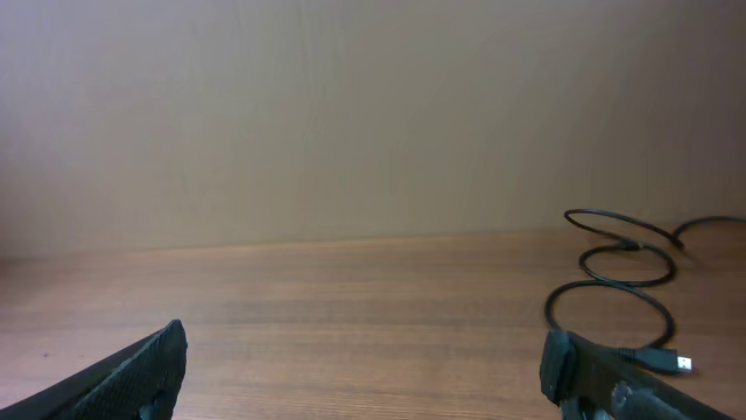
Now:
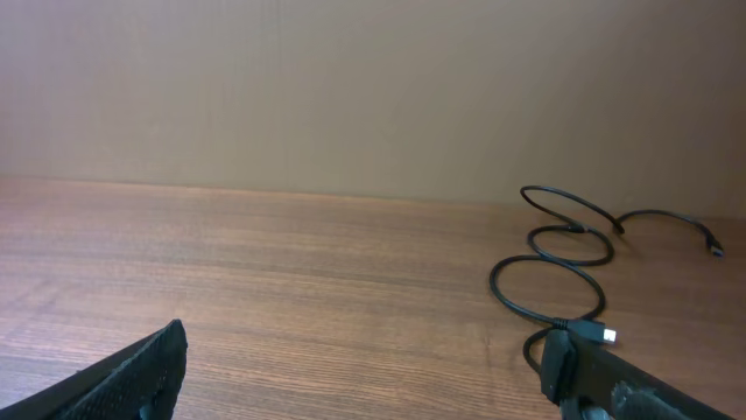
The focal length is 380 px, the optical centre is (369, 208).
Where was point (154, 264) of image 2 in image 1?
[220, 326]
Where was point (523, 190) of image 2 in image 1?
[567, 214]
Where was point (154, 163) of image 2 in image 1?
[209, 228]
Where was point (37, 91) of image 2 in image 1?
[108, 176]
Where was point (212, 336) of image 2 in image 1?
[281, 394]
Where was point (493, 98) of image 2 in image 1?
[522, 127]
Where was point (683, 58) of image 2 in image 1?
[717, 61]
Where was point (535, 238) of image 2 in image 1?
[587, 261]
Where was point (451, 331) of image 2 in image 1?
[513, 371]
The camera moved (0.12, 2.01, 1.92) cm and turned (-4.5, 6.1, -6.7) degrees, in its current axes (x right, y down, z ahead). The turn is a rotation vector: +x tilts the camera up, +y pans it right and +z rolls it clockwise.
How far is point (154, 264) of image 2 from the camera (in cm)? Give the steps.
Same point in image 1: (220, 326)
Lens distortion: small
Corrected for the turn = (220, 326) rotated by (4.5, -6.1, 6.7) degrees = (163, 278)
Disparity in y = 278 − 264 = 14 px
Pixels from centre = 278 − 208 = 70 px
Depth = (focal length × move down − pixels from centre × move ahead) ÷ disparity = (380 × 2.01 − 70 × 1.92) ÷ 14 = (763.8 − 134.4) ÷ 14 = 629.4 ÷ 14 = 45.0 cm
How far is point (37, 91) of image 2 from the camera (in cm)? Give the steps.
Same point in image 1: (108, 176)
Lens distortion: small
Corrected for the turn = (108, 176) rotated by (4.5, -6.1, 6.7) degrees = (47, 106)
Disparity in y = 106 − 91 = 15 px
Pixels from centre = 106 − 208 = -102 px
Depth = (focal length × move down − pixels from centre × move ahead) ÷ disparity = (380 × 2.01 − (-102) × 1.92) ÷ 15 = (763.8 − (-195.84)) ÷ 15 = 959.64 ÷ 15 = 64.0 cm
